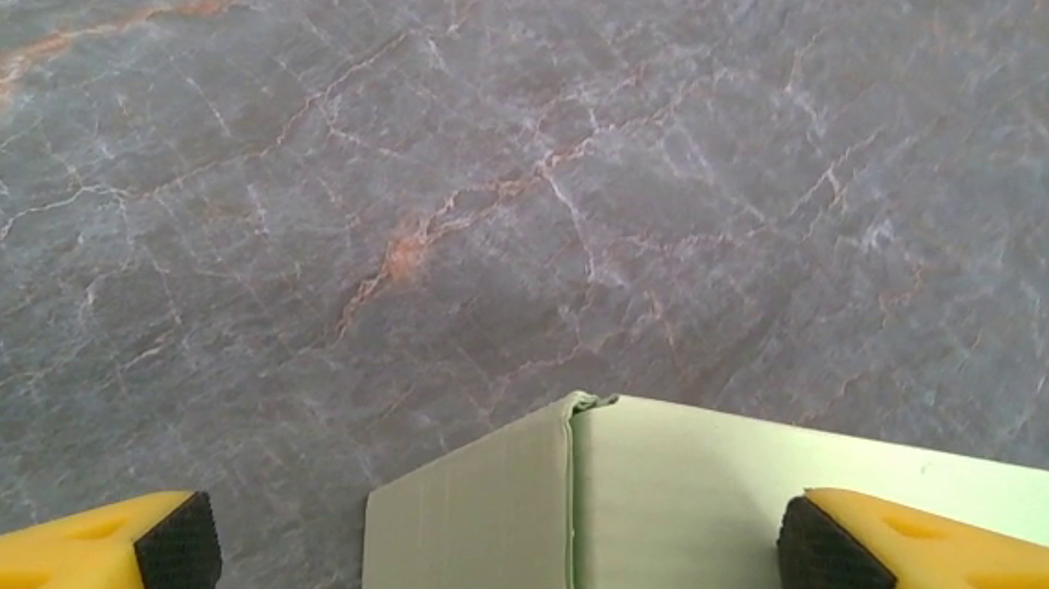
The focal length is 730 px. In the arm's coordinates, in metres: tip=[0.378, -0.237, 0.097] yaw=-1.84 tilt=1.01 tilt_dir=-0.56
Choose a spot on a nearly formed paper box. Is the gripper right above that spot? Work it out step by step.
Nearly formed paper box: pixel (584, 554)
Going straight down, the gripper lands at: (340, 581)
Offset right in the picture ≈ 0.007 m
Offset up in the picture ≈ -0.003 m
Picture right, in the arm's axes = (cos(yaw), sin(yaw)) = (cos(-1.84), sin(-1.84)) = (-0.266, -0.964)
Picture up, in the arm's axes = (-sin(yaw), cos(yaw)) = (0.964, -0.266)
Move = offset right × picture right + offset up × picture up = 0.007 × (-0.266, -0.964) + (-0.003) × (0.964, -0.266) = (-0.005, -0.006) m
Target = tip + move = (0.378, -0.237) + (-0.005, -0.006) = (0.373, -0.243) m
Length of the move = √((-0.005)² + (-0.006)²) = 0.008 m
Lined up (within 0.02 m)? 0.008 < 0.02, so yes
